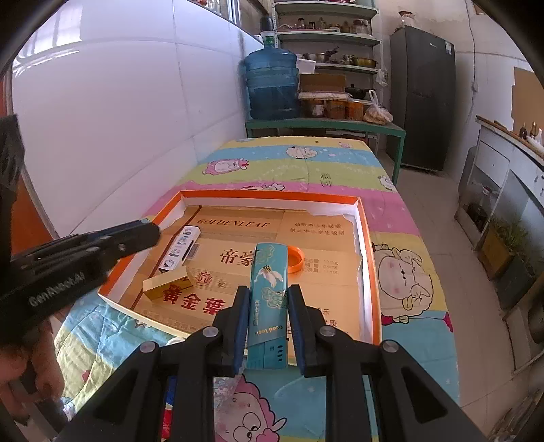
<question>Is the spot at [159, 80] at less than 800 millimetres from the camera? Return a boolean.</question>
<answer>true</answer>
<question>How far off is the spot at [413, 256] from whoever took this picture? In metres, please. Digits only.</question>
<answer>0.230</answer>
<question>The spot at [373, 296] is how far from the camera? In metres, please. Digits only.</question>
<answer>0.171</answer>
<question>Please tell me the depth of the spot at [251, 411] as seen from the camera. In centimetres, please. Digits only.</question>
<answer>12.4</answer>
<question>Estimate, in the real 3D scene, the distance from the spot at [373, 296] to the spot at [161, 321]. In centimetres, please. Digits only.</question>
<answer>21.7</answer>
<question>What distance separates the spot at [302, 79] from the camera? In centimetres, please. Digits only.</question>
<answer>84.5</answer>
